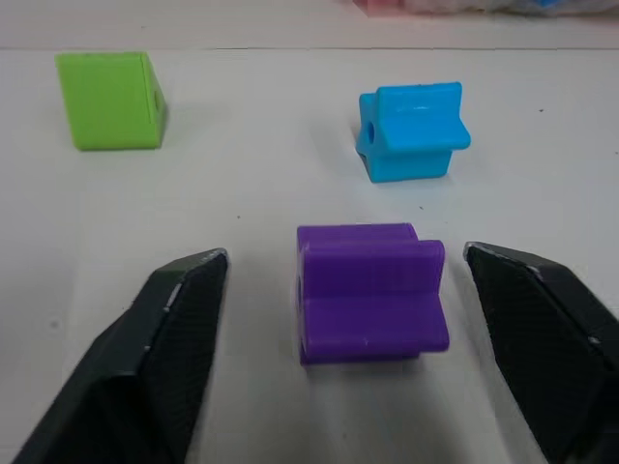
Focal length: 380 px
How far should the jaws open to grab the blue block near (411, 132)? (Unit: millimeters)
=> Approx. 38 mm.
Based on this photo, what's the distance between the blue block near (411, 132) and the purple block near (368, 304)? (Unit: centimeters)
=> Approx. 7.0 cm.
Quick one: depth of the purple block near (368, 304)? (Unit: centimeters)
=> Approx. 8.2 cm.
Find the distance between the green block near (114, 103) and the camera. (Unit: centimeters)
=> Approx. 13.4 cm.
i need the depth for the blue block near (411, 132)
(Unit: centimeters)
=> Approx. 12.8 cm.
